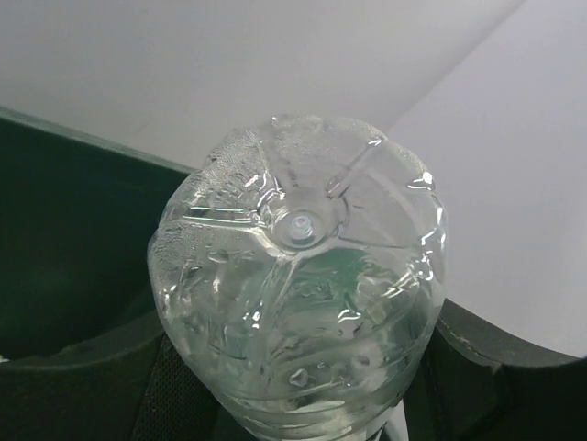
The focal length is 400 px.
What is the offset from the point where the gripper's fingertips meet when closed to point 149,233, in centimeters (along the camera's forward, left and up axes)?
(25.1, 14.6, 0.7)

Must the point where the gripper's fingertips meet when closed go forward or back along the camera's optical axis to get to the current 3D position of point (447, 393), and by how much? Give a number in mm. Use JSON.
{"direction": "back", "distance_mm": 67}

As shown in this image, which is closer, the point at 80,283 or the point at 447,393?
the point at 447,393

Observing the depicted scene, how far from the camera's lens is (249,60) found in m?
0.414

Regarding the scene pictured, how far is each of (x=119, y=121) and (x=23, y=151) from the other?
0.106 meters

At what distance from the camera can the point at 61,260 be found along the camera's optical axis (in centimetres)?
37.6

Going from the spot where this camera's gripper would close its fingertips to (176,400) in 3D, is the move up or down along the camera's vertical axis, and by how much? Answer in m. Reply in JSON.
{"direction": "down", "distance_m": 0.020}

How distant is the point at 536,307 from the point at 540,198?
202 millimetres

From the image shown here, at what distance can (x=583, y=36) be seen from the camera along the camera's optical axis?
0.645m

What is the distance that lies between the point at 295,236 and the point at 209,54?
1.112 feet

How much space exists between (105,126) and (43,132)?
0.316 feet

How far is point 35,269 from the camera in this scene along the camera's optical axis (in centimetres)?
37.1

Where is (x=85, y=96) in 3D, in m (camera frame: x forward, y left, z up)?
(0.342, 0.168, 0.101)

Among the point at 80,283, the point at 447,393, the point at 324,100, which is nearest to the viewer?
the point at 447,393

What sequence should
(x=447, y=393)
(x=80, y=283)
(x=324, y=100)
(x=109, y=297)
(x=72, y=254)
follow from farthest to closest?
(x=324, y=100), (x=109, y=297), (x=80, y=283), (x=72, y=254), (x=447, y=393)

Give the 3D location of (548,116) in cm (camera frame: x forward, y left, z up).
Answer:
(67.5, -46.3, 18.9)

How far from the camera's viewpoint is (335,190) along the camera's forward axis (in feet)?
0.301

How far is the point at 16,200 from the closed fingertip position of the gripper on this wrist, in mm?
271

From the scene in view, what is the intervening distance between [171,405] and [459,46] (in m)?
0.774

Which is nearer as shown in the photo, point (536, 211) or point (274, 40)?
point (274, 40)

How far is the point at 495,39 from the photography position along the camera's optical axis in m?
0.719

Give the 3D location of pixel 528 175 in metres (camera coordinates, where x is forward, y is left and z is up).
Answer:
(0.695, -0.437, 0.083)

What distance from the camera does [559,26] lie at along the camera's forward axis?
66.4cm

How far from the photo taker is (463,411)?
0.071 metres

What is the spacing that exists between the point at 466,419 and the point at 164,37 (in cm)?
35.3

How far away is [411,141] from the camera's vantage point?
0.806 m

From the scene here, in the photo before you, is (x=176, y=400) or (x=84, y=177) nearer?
(x=176, y=400)
